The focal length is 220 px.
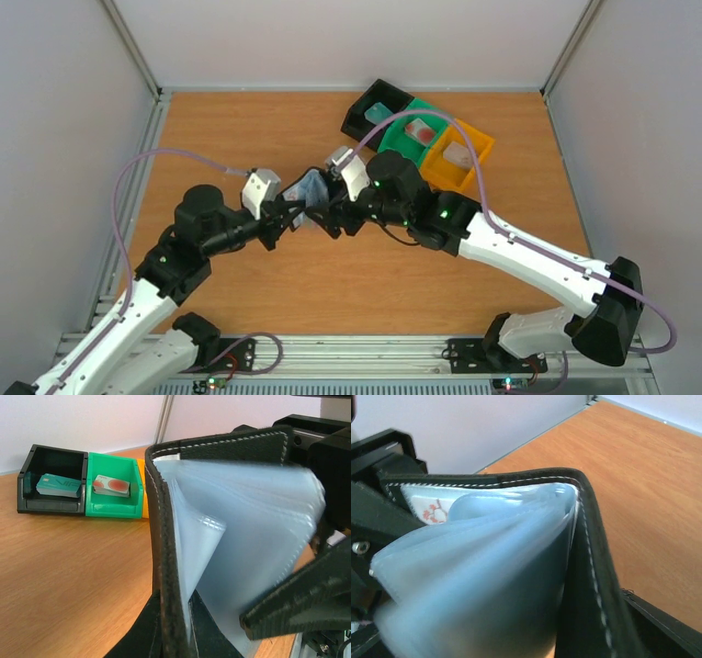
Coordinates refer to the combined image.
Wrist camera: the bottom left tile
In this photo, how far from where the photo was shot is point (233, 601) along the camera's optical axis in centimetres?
9.7

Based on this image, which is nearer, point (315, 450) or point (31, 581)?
point (315, 450)

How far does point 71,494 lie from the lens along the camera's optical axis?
0.505 meters

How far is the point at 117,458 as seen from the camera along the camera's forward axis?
555mm

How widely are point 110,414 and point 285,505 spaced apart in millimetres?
715

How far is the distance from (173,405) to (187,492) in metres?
0.850

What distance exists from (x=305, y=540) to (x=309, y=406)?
665mm

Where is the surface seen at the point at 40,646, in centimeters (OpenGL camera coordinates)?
(-17.9, -16.4, -28.7)

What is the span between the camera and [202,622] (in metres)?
0.065

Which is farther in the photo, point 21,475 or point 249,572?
point 21,475

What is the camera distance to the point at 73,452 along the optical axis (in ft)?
1.702

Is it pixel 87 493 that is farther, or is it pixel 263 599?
pixel 87 493

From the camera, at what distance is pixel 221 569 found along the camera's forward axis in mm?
94

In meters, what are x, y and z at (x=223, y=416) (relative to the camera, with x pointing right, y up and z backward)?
(0.167, 0.363, -0.715)

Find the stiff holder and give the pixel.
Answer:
[164,532]

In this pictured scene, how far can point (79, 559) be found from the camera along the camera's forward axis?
39.9 cm

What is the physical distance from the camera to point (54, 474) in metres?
0.539

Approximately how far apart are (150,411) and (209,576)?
0.828 m
